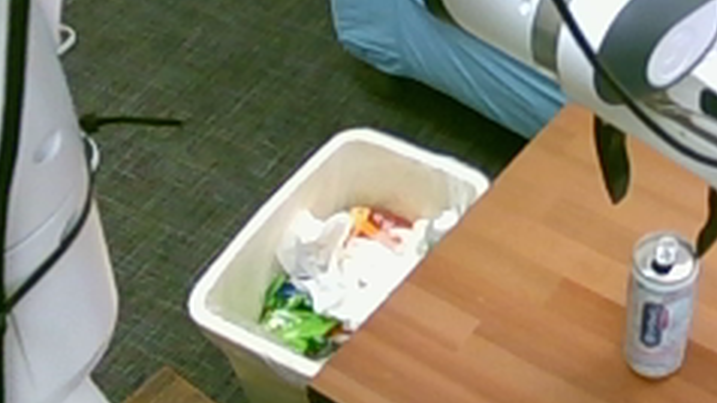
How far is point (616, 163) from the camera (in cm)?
93.8
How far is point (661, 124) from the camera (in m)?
0.856
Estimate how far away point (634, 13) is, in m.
0.659
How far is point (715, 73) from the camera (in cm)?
77.3
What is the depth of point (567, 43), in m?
0.677
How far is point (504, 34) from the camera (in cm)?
71.0
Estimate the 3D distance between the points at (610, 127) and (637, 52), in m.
0.251
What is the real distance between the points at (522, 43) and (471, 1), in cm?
4.1
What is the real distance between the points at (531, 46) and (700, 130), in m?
0.183
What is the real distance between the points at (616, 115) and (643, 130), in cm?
2.6
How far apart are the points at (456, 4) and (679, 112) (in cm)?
19.6
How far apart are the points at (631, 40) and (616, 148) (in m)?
0.269
